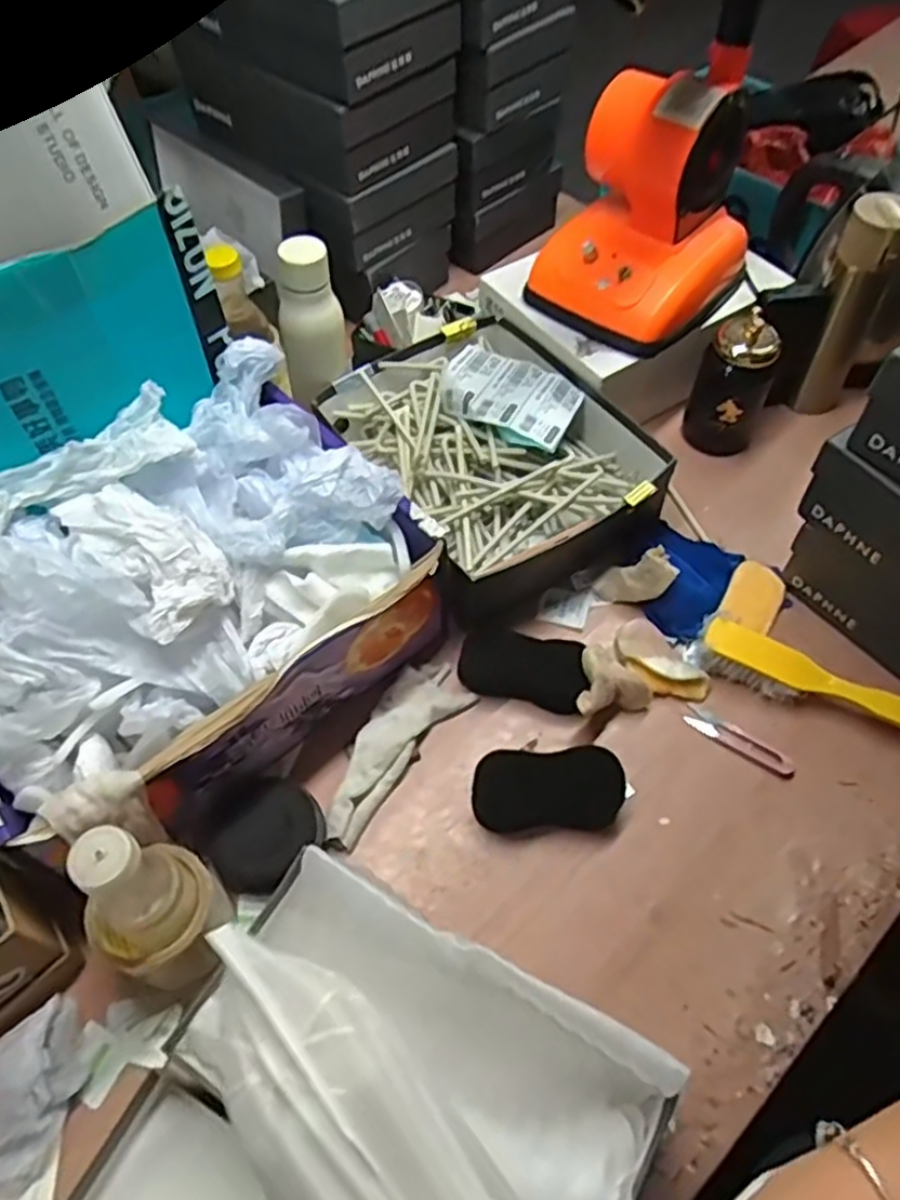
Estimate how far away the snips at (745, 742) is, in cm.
71.3
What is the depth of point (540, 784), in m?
0.661
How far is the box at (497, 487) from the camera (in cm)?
84.8
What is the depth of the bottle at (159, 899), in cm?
55.7
